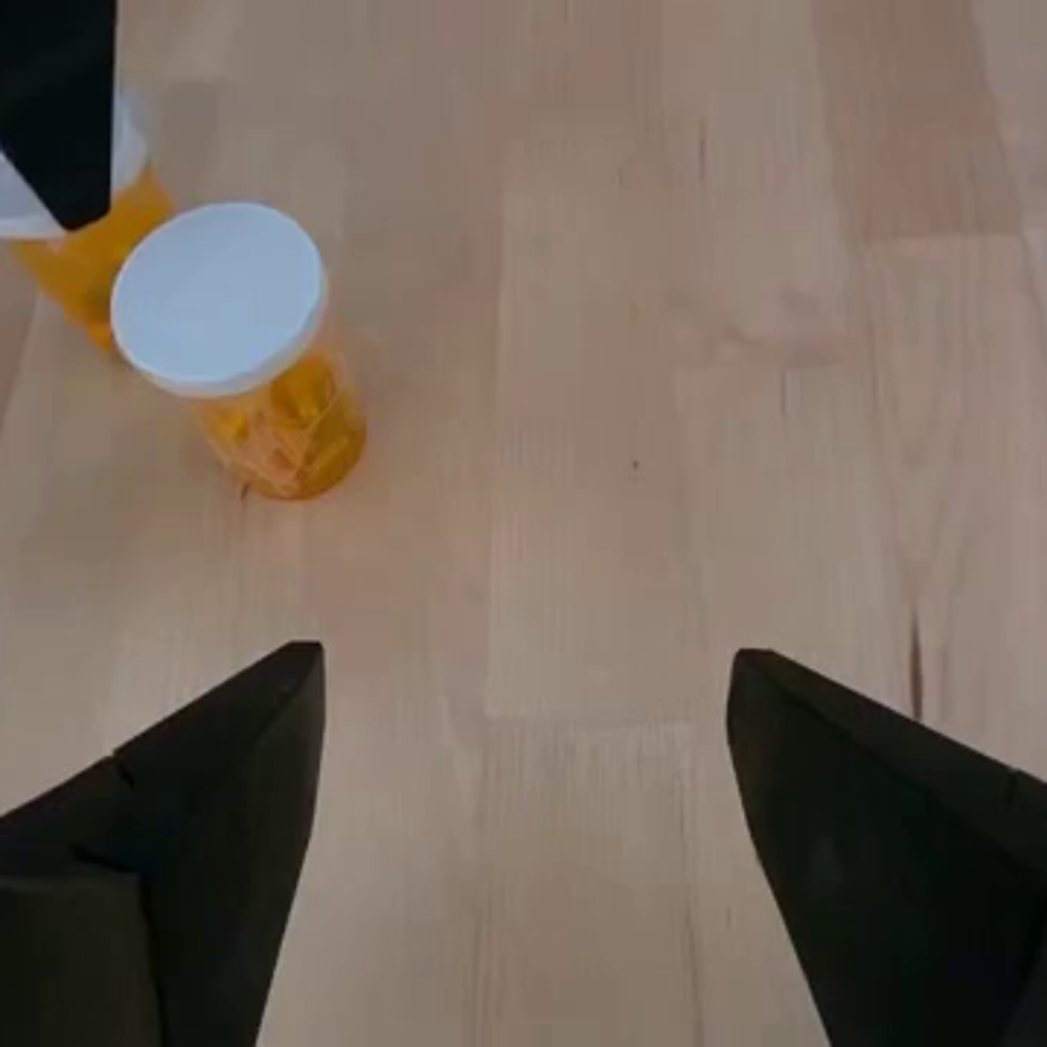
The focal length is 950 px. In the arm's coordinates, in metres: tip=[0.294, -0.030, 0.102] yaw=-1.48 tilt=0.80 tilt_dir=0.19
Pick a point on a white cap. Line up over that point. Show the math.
White cap: at (219, 289)
Spot straight below the gripper: (542, 834)
Error right in the picture ≈ -0.061 m
Error up in the picture ≈ 0.099 m
Picture right, in the arm's axes = (cos(yaw), sin(yaw)) = (cos(-1.48), sin(-1.48)) = (0.091, -0.996)
Picture up, in the arm's axes = (-sin(yaw), cos(yaw)) = (0.996, 0.091)
Move = error right × picture right + error up × picture up = -0.061 × (0.091, -0.996) + 0.099 × (0.996, 0.091) = (0.093, 0.070) m
Target = tip + move = (0.294, -0.030) + (0.093, 0.070) = (0.387, 0.040) m
Distance to move = √(0.093² + 0.070²) = 0.116 m
Lined up before moving (within 0.02 m)? 0.116 ≥ 0.02, so no
